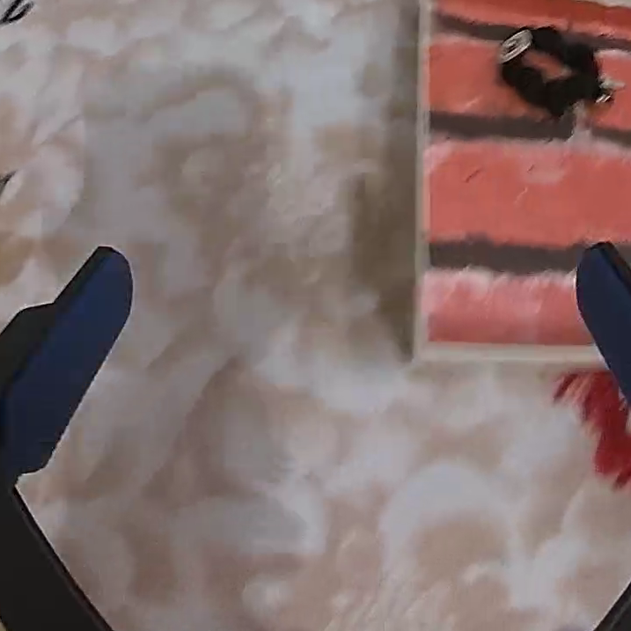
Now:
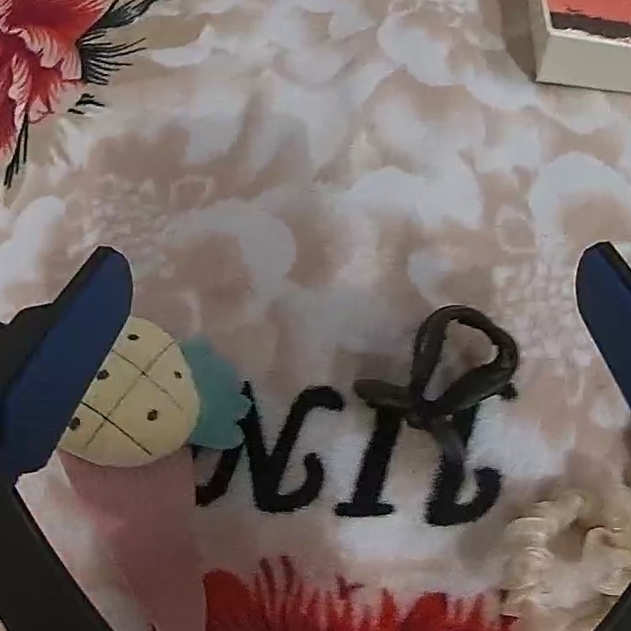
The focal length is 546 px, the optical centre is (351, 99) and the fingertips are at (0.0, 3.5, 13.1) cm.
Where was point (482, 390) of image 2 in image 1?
out of view
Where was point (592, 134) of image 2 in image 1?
[472, 431]
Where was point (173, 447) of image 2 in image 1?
out of view
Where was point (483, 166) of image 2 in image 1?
[329, 488]
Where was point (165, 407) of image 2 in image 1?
out of view
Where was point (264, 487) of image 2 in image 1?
out of view
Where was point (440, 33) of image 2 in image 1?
[291, 297]
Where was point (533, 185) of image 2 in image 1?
[387, 508]
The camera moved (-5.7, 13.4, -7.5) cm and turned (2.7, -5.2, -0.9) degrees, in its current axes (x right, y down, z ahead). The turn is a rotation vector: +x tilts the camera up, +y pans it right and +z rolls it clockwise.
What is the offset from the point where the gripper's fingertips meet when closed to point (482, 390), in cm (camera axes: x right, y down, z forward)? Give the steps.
Match in image 1: out of view, so can't triangulate
Estimated depth ≈ 15.1 cm
Right of the camera ≈ 4.1 cm
Down from the camera ≈ 9.2 cm
Offset = (right, down, depth) - fingertips = (4.1, 9.2, 15.1) - (0.0, 3.5, 13.1) = (4.1, 5.7, 2.0) cm
Would closing now pinch that exact spot? no
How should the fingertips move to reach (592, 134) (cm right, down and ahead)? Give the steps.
Match in image 1: (472, 431)
Lens distortion: too large to triangulate
Estimated depth ≈ 25.8 cm
Right of the camera ≈ 12.3 cm
Down from the camera ≈ 1.8 cm
Offset = (right, down, depth) - fingertips = (12.3, 1.8, 25.8) - (0.0, 3.5, 13.1) = (12.3, -1.7, 12.7) cm
Would closing now pinch that exact spot? no
